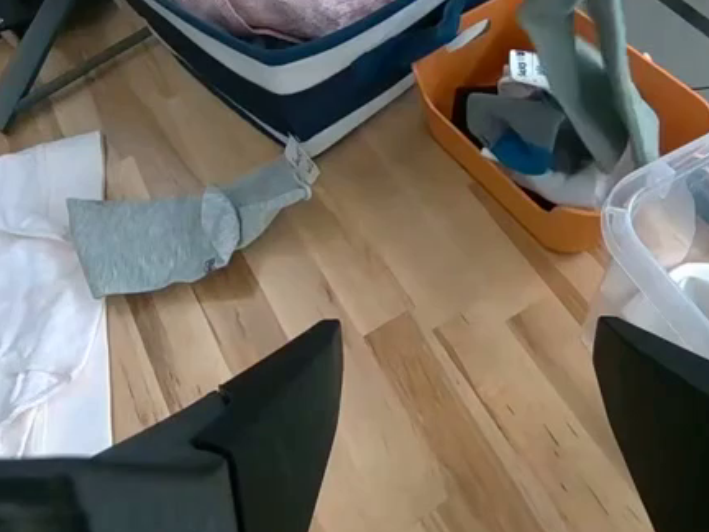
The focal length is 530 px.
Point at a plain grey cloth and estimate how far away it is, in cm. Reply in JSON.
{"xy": [156, 243], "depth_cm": 39.6}
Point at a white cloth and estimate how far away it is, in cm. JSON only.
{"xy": [10, 378], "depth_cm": 35.4}
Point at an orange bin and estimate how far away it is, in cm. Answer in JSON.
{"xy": [458, 66], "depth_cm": 44.4}
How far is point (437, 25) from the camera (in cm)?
40.4
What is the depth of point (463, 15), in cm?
41.9
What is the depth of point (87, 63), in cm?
50.6
